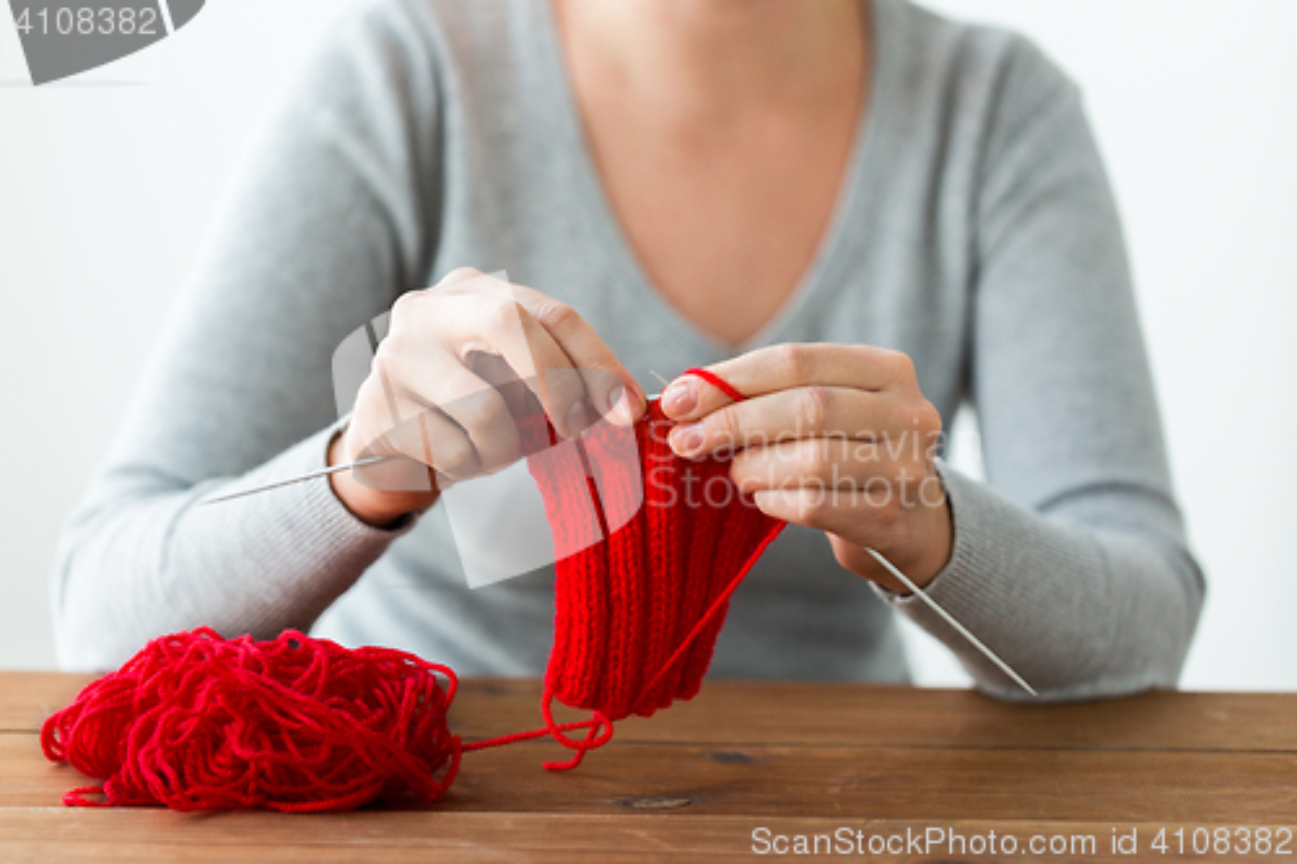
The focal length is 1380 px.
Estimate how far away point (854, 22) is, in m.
0.72
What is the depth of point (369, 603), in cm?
68.6
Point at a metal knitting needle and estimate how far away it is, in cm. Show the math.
Position in the image: (315, 476)
Endpoints: (201, 502), (657, 393)
Size in pixels = √((657 − 201)² + (502 − 393)²) = 469 px
True size ≈ 16.7 cm
Distance = focal length × true size / size in pixels = 1380 × 16.7 / 469 = 49.1 cm
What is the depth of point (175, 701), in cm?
46.2
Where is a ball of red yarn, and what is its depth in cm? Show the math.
Position in the image: (260, 727)
Endpoints: (42, 727), (447, 727)
Size in pixels = 447 − 42 = 405 px
True size ≈ 13.4 cm
Distance = focal length × true size / size in pixels = 1380 × 13.4 / 405 = 45.7 cm
